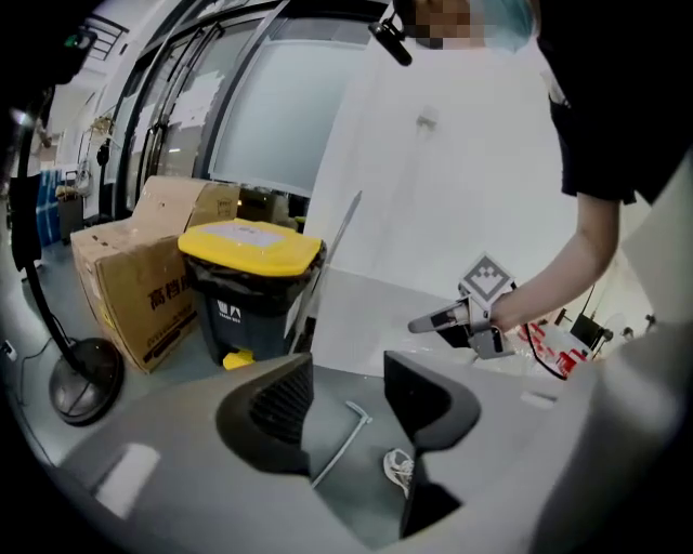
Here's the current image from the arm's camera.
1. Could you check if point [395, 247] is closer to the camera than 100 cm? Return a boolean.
True
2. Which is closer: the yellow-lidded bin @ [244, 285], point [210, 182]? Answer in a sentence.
Looking at the yellow-lidded bin @ [244, 285] and point [210, 182], what sits nearer the lens is the yellow-lidded bin @ [244, 285].
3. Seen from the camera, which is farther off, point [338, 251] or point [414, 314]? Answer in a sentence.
Of the two, point [338, 251] and point [414, 314], the farther is point [338, 251].
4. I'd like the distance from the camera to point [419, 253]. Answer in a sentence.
The depth of point [419, 253] is 70.6 cm.
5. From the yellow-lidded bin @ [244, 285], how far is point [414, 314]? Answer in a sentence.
As the crow flies, the yellow-lidded bin @ [244, 285] to point [414, 314] is 55.7 cm.
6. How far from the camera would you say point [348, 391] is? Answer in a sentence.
The camera's distance to point [348, 391] comes out to 62.3 cm.
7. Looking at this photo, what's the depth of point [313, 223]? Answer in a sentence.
From where the picture was taken, point [313, 223] is about 64.9 cm away.
